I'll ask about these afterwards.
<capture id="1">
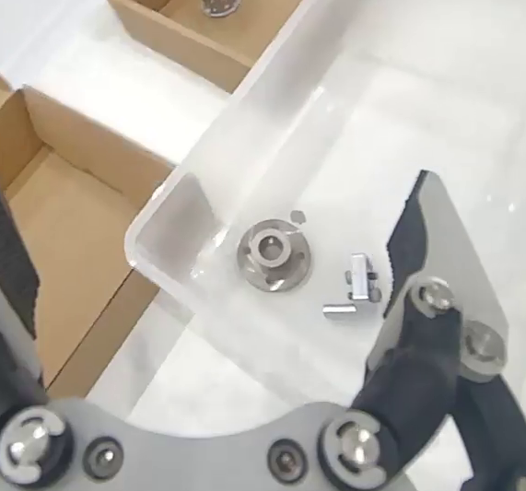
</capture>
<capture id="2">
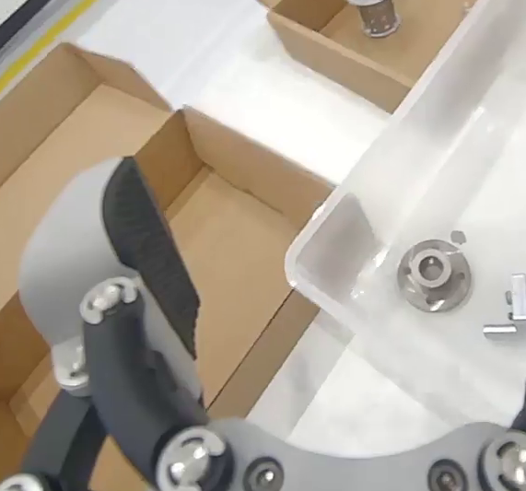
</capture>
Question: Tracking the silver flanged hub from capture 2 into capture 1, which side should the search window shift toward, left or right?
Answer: left

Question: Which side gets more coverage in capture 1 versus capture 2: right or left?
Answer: right

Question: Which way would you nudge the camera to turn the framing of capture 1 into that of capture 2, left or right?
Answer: left

